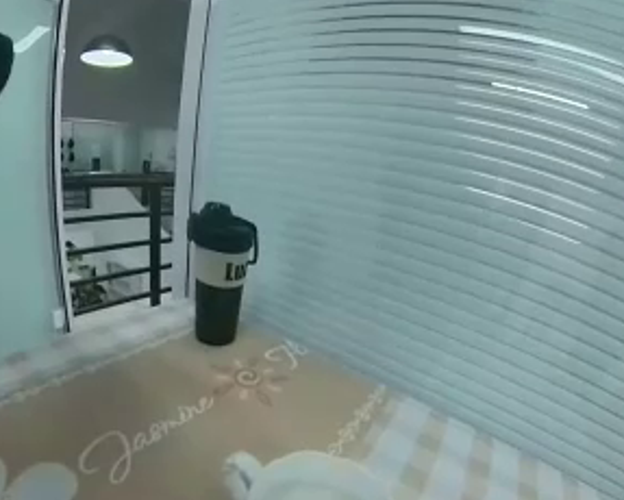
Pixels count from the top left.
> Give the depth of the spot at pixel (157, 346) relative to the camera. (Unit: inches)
17.5 inches
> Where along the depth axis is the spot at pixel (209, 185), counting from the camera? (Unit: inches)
25.9 inches
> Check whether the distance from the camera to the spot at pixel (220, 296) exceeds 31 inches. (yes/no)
no
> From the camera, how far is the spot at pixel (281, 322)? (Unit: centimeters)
58.4 centimeters
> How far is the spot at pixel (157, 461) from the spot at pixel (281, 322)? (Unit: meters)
0.356 meters
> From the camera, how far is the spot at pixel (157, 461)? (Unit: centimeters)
24.8 centimeters
